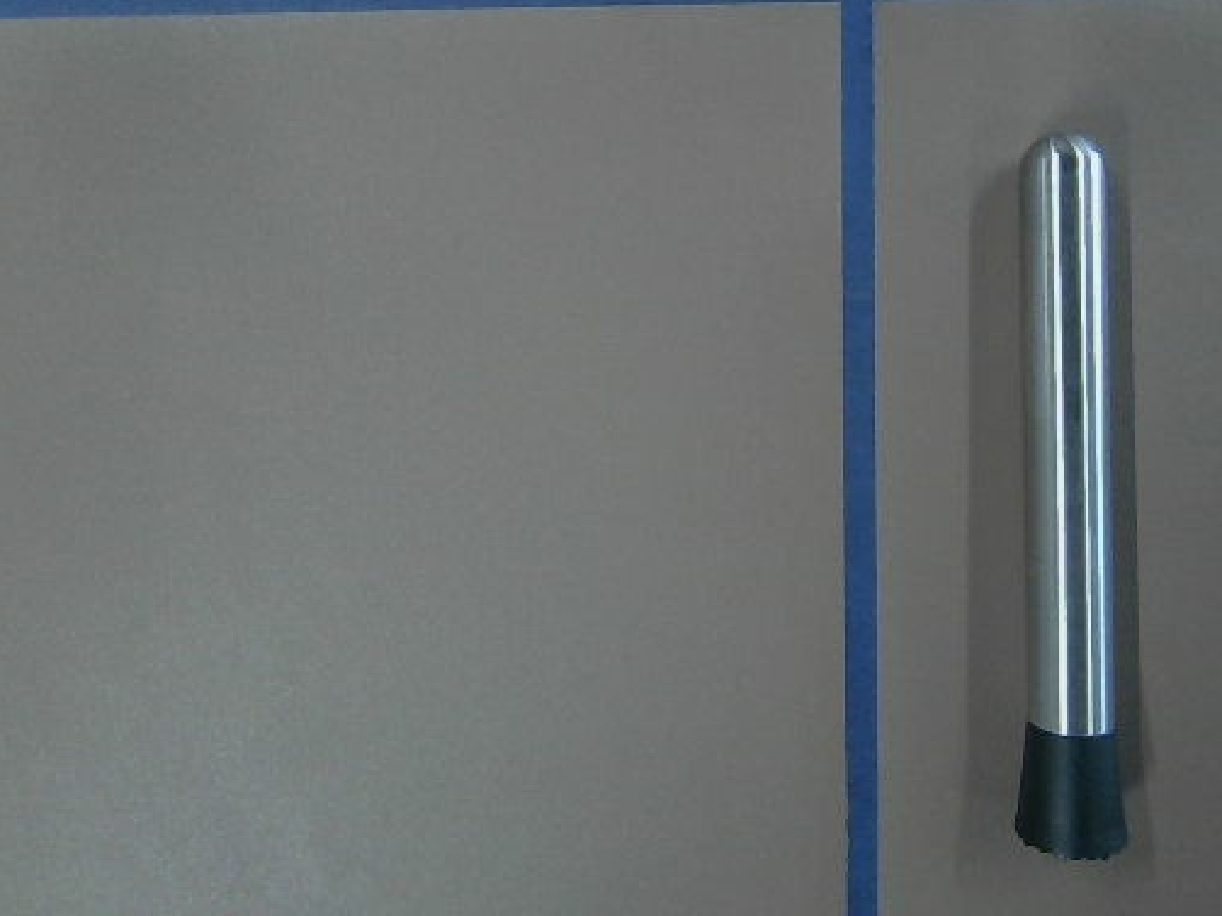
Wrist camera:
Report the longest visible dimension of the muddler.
approximately 8.2 inches

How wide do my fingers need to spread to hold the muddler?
approximately 1.0 inches

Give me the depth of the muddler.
approximately 12.8 inches

